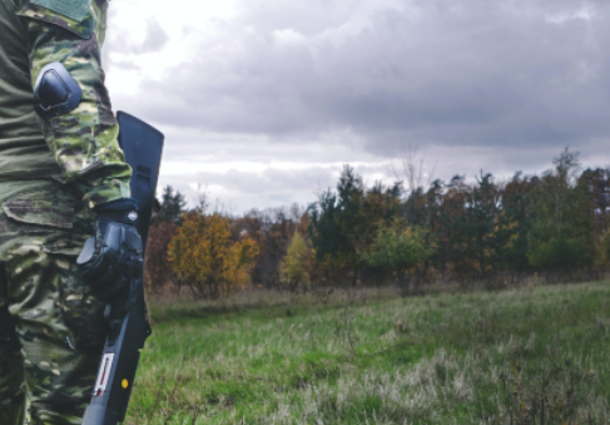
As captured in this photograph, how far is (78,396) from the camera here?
1.80m

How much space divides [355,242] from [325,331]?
22187mm

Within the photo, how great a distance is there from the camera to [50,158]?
184 centimetres

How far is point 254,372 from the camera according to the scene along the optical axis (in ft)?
19.2

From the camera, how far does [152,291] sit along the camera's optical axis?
73.2 feet

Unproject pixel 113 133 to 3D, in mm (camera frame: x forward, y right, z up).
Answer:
(1785, -598, 247)

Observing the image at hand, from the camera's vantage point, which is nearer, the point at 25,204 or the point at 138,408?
the point at 25,204

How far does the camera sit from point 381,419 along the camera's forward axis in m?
3.91

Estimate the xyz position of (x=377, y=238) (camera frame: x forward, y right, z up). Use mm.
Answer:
(30007, 3700, -1321)

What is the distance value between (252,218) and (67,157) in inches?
2725

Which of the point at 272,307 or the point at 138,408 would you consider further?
the point at 272,307

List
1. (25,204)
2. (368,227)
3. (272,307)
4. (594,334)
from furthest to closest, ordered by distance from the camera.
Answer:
(368,227) > (272,307) > (594,334) > (25,204)

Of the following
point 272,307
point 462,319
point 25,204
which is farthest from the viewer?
point 272,307

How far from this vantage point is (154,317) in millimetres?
15799

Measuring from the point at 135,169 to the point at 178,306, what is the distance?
16.1 metres

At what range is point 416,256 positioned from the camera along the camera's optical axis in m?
29.2

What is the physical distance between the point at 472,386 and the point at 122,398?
3458 millimetres

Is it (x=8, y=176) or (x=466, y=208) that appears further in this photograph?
(x=466, y=208)

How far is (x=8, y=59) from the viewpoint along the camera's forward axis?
1.87 meters

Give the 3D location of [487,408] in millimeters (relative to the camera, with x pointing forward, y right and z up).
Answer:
(4041, 1229, -1312)

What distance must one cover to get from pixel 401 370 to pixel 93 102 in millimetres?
4503

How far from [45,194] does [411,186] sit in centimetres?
3819

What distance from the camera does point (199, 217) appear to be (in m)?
22.7
